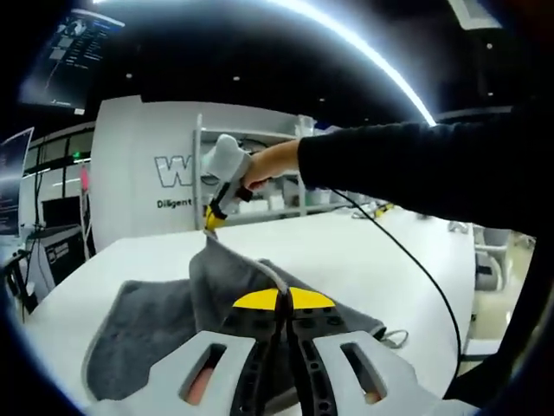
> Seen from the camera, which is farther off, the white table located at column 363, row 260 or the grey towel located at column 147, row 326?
white table
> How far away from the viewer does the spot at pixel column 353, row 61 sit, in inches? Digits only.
73
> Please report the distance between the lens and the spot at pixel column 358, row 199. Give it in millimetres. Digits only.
3752
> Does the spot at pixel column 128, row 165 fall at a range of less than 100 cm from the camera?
nope
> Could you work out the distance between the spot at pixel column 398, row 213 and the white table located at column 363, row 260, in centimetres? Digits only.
99
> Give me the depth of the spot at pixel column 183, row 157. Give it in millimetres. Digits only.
2418
